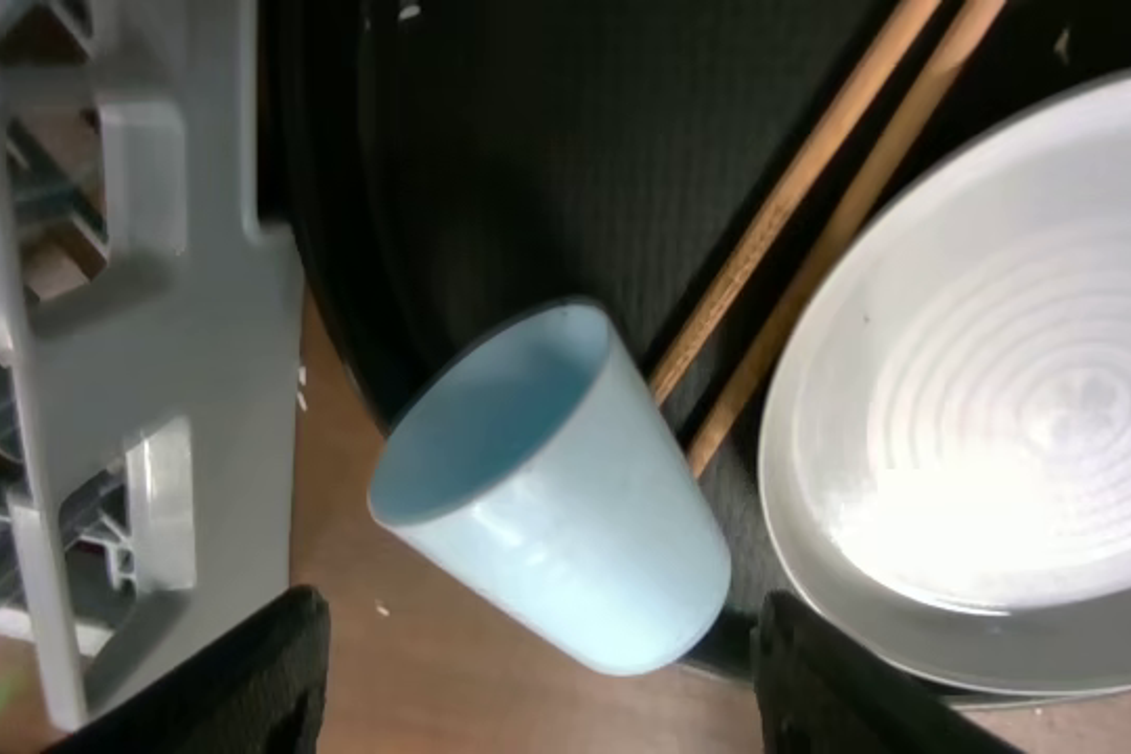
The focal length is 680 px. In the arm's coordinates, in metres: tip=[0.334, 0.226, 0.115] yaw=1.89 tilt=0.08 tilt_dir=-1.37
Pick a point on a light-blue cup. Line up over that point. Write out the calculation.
Light-blue cup: pixel (553, 493)
Where the gripper would land: (555, 449)
Offset right in the image ≈ 0.000 m
Offset up in the image ≈ -0.009 m
Image right, in the arm's axes = (cos(yaw), sin(yaw)) = (cos(1.89), sin(1.89)) = (-0.314, 0.949)
Image up, in the arm's axes = (-sin(yaw), cos(yaw)) = (-0.949, -0.314)
Move = offset right * image right + offset up * image up = 0.000 * (-0.314, 0.949) + (-0.009) * (-0.949, -0.314) = (0.009, 0.003) m
New position = tip + move = (0.334, 0.226) + (0.009, 0.003) = (0.343, 0.229) m
Length of the move = sqrt(0.009^2 + 0.003^2) = 0.009 m
Lined up already (within 0.02 m)? 0.009 < 0.02, so yes
